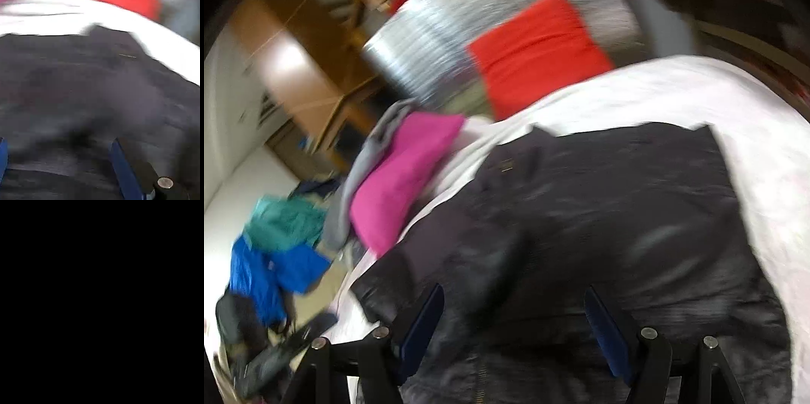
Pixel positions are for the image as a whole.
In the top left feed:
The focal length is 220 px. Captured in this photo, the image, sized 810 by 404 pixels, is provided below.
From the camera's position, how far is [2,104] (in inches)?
8.50

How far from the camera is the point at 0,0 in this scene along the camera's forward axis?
0.328 m

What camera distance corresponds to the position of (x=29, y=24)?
402mm

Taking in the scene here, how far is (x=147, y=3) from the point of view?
2.583 feet

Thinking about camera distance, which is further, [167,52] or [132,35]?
[167,52]

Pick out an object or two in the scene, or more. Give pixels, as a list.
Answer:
- large dark grey jacket [75, 91]

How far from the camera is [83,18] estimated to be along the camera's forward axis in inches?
20.01

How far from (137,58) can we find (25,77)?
0.257 metres

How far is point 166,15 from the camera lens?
3.495 feet

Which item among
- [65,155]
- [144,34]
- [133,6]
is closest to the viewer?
[65,155]

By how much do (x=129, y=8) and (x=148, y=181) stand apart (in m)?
0.762

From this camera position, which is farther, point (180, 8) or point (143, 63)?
point (180, 8)

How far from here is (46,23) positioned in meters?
0.429

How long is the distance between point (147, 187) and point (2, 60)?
0.841 feet

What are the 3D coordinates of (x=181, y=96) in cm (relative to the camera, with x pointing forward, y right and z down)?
(42.7, 17.0, -0.5)

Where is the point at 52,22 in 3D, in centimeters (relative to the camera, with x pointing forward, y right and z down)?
(44.1, -10.2, -16.9)

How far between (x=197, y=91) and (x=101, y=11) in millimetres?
338

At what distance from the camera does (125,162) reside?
100 mm
